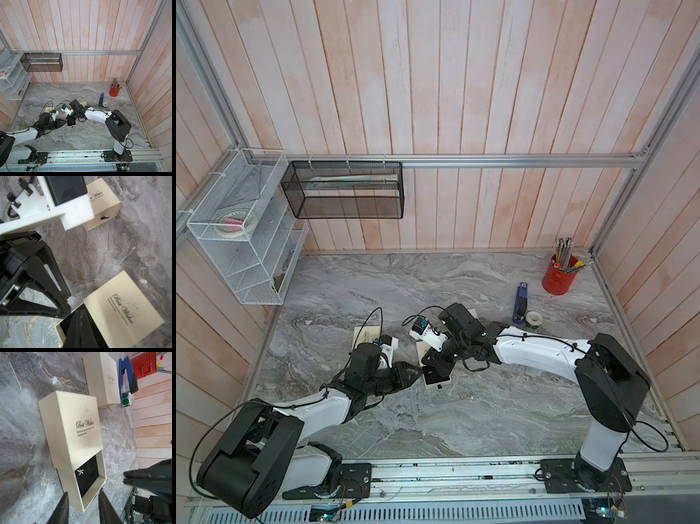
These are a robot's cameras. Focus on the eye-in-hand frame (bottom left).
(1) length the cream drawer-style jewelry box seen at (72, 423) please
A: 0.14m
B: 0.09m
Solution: A: 0.14m
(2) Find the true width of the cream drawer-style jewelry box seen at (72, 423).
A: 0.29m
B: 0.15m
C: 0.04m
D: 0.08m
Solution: D: 0.08m
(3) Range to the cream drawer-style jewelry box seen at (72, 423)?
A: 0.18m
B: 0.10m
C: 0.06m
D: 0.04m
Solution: B: 0.10m
